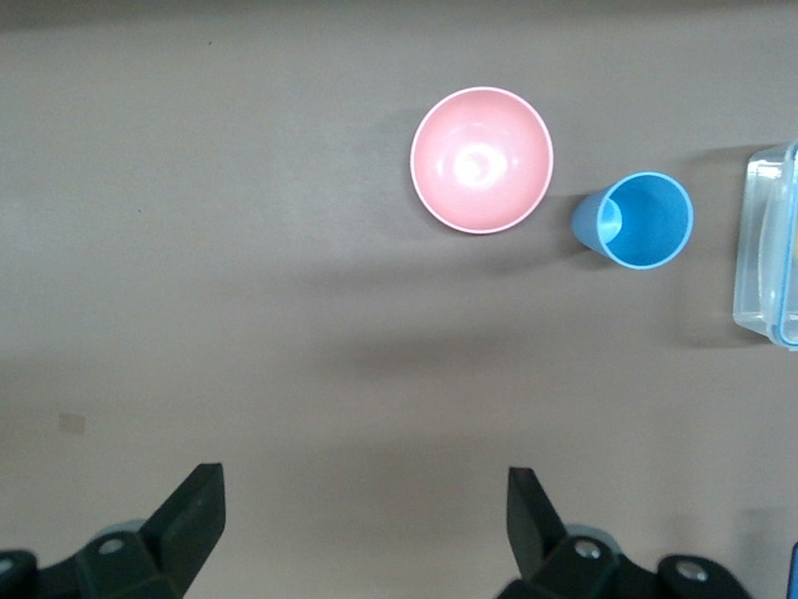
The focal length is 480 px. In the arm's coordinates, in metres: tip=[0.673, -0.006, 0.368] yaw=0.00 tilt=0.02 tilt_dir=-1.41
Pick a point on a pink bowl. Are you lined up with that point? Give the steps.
Pink bowl: pixel (480, 155)
Where the gripper would land: (387, 310)
Offset right in the image ≈ 0.097 m
Offset up in the image ≈ 0.162 m
Image right, in the arm's axes = (cos(yaw), sin(yaw)) = (cos(0.00), sin(0.00)) = (1.000, 0.000)
Image up, in the arm's axes = (-sin(yaw), cos(yaw)) = (0.000, 1.000)
Move = offset right × image right + offset up × image up = 0.097 × (1.000, 0.000) + 0.162 × (0.000, 1.000) = (0.097, 0.162) m
Goal = tip + move = (0.673, -0.006) + (0.097, 0.162) = (0.770, 0.156) m
Distance to move = √(0.097² + 0.162²) = 0.189 m
Lined up (within 0.02 m)? 0.189 ≥ 0.02, so no
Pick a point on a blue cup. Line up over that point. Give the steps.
Blue cup: pixel (636, 221)
Where the gripper would land: (387, 310)
Offset right in the image ≈ 0.253 m
Offset up in the image ≈ 0.094 m
Image right, in the arm's axes = (cos(yaw), sin(yaw)) = (cos(0.00), sin(0.00)) = (1.000, 0.000)
Image up, in the arm's axes = (-sin(yaw), cos(yaw)) = (0.000, 1.000)
Move = offset right × image right + offset up × image up = 0.253 × (1.000, 0.000) + 0.094 × (0.000, 1.000) = (0.253, 0.094) m
Goal = tip + move = (0.673, -0.006) + (0.253, 0.094) = (0.926, 0.088) m
Distance to move = √(0.253² + 0.094²) = 0.270 m
Already lined up (within 0.02 m)? 0.270 ≥ 0.02, so no
